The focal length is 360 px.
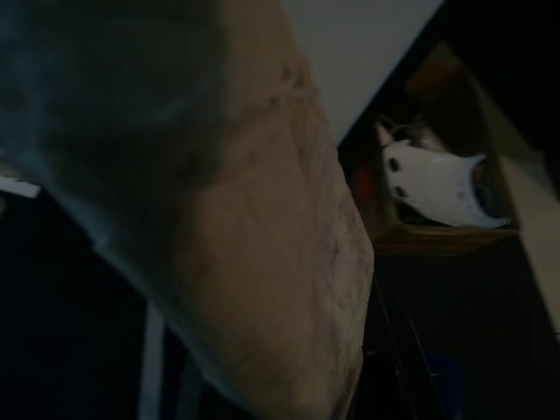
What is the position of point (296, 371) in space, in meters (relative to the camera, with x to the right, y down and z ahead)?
(0.003, 0.028, 0.060)

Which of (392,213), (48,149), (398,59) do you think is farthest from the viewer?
(392,213)

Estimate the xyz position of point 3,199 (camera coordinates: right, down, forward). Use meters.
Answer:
(-0.478, -0.018, 0.601)

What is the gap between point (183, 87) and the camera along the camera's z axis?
53 mm

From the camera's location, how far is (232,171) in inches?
2.20

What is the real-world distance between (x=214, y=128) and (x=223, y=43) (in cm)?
1.6

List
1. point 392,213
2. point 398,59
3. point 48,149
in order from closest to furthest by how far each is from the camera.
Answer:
point 48,149, point 398,59, point 392,213

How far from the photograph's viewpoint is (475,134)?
775mm

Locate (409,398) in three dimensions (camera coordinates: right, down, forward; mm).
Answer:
(23, 33, 62)

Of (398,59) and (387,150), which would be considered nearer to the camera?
(398,59)

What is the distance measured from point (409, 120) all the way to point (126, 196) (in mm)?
841

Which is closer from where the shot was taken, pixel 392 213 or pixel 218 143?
pixel 218 143

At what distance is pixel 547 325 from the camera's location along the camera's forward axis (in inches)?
31.99

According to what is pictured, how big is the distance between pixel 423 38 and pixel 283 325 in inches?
18.42

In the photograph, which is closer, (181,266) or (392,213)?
(181,266)

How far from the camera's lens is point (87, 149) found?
0.046 metres

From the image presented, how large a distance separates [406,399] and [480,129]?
2.764 feet

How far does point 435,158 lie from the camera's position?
706mm

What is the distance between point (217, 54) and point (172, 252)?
3.3 centimetres

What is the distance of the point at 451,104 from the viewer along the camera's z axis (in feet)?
2.767

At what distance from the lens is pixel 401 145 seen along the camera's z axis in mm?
650

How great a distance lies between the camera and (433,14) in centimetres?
39.9

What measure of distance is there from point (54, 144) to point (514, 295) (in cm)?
98.5
